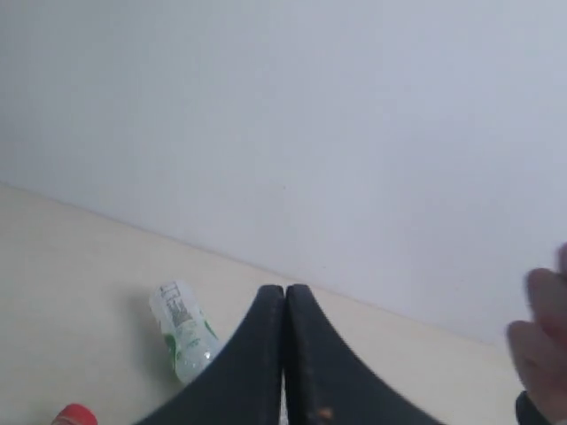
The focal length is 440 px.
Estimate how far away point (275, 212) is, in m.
0.74
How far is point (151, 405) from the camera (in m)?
0.52
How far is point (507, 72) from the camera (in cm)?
53.9
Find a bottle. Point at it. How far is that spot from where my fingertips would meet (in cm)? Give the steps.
Where the fingertips would meet: at (287, 318), depth ≈ 12.0 cm
Bottle: at (193, 345), depth ≈ 53.5 cm
Ahead = object depth − fingertip depth = 53.5 − 12.0 = 41.5 cm
Right of the fingertips ≈ -11.0 cm
Down from the fingertips ≈ 15.0 cm
Total distance = √(ahead² + right² + down²) = √(41.5² + (-11.0)² + 15.0²) = 45.5 cm
